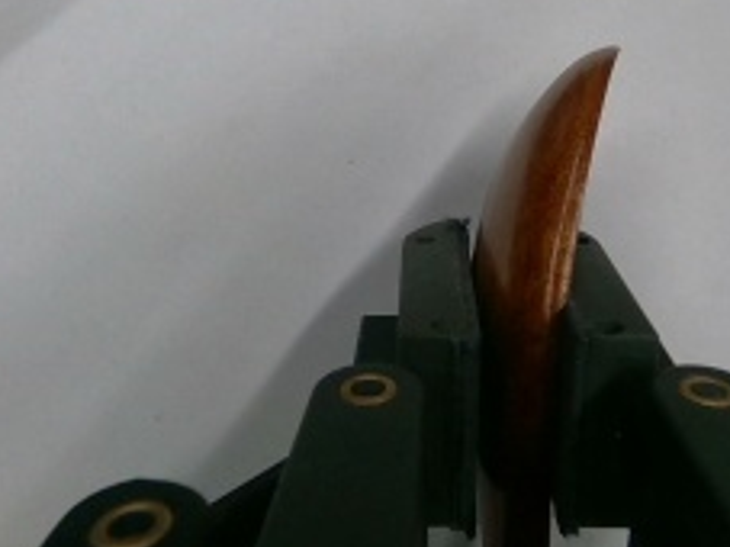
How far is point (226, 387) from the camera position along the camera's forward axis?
114 mm

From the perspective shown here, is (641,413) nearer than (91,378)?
Yes

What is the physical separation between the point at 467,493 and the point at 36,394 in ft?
0.24

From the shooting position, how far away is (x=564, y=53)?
13.3 centimetres

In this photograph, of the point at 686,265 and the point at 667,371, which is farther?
the point at 686,265

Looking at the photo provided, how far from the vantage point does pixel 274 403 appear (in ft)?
0.37

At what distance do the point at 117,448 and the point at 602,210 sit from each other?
8.9cm

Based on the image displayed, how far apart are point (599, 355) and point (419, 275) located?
0.03 metres

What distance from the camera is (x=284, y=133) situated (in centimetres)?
12.9

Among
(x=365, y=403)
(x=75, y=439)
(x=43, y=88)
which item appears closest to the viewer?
(x=365, y=403)

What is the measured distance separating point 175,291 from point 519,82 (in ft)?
0.24

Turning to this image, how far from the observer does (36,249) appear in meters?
0.12

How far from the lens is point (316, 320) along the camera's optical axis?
117 millimetres

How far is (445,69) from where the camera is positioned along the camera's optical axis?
132 millimetres

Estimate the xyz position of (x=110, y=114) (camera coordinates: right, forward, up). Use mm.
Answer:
(-46, 131, 29)

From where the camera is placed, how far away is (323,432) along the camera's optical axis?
6.5cm

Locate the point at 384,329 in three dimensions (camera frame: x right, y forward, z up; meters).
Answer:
(0.003, 0.089, -0.007)

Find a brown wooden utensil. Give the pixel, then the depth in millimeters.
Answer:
(538, 220), 81 millimeters
